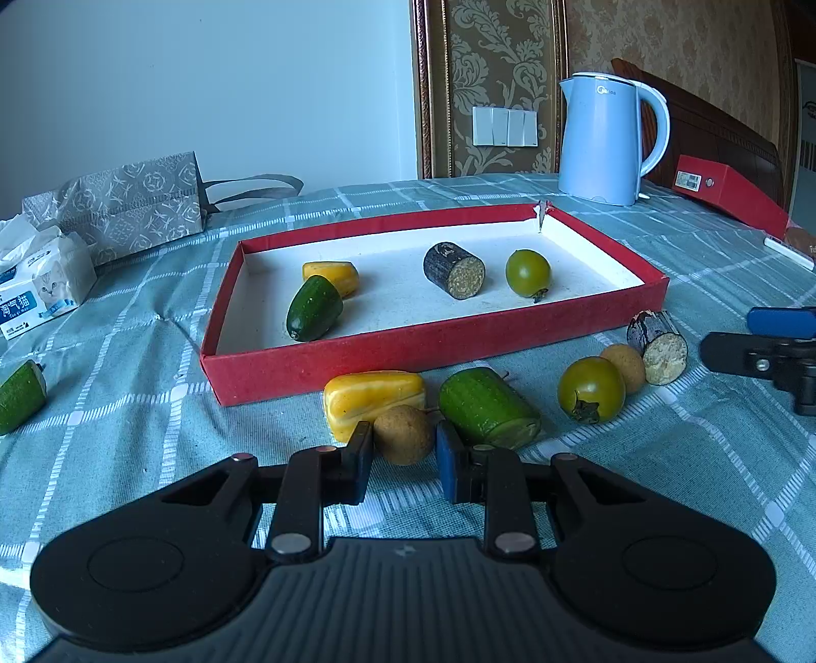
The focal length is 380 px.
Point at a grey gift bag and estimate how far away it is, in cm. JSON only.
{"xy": [133, 204], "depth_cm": 39.7}
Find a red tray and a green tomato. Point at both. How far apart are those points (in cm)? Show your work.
Red tray: pixel (439, 347), depth ≈ 20.3 cm
Green tomato: pixel (528, 273), depth ≈ 26.3 cm
Gap across the image ≈ 8.8 cm
Depth gap = 26.3 - 20.3 = 6.0 cm
Distance = √(gap across the image² + depth gap²) = √(8.8² + 6.0²) = 10.7 cm
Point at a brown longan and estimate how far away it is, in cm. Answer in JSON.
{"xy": [403, 434], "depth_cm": 14.0}
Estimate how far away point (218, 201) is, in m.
0.562
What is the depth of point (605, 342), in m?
0.229
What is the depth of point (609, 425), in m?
0.169
